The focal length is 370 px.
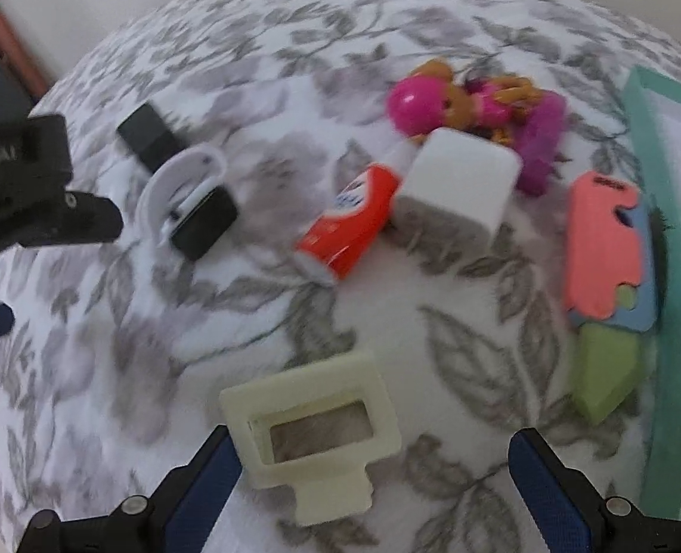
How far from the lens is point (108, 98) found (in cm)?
31.9

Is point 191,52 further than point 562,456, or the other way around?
point 191,52

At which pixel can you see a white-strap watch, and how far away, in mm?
(191, 205), 150 mm

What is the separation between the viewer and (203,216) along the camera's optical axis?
156 mm

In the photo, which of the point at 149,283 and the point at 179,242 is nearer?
the point at 179,242

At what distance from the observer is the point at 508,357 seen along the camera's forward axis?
0.405 ft

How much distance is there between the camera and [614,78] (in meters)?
0.177

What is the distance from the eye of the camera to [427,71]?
152mm

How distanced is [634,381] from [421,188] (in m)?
0.109

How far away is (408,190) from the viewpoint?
0.442ft

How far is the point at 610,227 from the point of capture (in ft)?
0.381

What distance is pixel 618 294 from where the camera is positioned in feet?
0.349

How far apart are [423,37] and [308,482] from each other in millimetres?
283

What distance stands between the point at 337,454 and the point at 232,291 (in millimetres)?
87

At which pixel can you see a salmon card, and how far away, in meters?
[605, 247], 0.114 meters

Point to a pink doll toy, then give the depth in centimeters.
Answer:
[462, 101], 15.1 centimeters

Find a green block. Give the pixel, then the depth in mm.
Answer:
[605,378], 99 mm

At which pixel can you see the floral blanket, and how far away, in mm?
(307, 27), 270 mm

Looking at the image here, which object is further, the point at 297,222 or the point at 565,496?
the point at 297,222

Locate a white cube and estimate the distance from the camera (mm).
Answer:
(456, 188), 131 mm

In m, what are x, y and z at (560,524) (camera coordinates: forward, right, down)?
(0.061, 0.052, 0.058)

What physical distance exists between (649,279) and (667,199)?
43mm

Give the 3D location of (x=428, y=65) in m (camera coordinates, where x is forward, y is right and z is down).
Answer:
(0.153, 0.039, -0.104)
